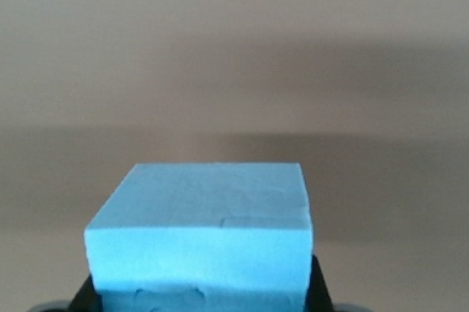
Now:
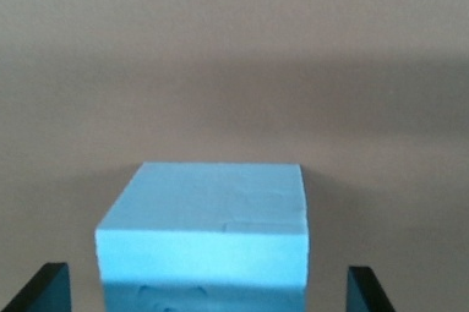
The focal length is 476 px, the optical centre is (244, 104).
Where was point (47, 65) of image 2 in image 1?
[376, 106]
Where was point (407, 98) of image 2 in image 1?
out of view
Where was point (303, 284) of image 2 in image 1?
moved
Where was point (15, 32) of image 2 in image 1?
[359, 84]
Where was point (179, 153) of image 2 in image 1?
[453, 164]
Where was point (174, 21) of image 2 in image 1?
[466, 80]
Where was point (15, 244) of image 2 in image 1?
[329, 225]
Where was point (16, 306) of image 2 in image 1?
on the gripper
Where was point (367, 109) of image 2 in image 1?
out of view
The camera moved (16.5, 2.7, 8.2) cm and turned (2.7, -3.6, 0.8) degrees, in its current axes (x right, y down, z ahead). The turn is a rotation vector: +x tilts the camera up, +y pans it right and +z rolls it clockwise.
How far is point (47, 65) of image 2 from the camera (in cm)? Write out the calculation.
Same point in image 1: (376, 106)
Lens distortion: small
With the camera's turn undone = (376, 106) rotated by (-2.7, 3.6, -0.8) degrees = (409, 127)
Shift in x = 409 - 47 = 362 px
Pixels from centre = 409 - 244 = 165 px
Depth = (focal length * move right - pixels from centre * move ahead) / shift = (476 * 16.5 - 165 * 8.2) / 362 = (7854 - 1353) / 362 = 6501 / 362 = 18.0 cm
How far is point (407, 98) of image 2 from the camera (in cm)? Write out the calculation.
Same point in image 1: out of view, so can't triangulate
Depth: about 17.5 cm
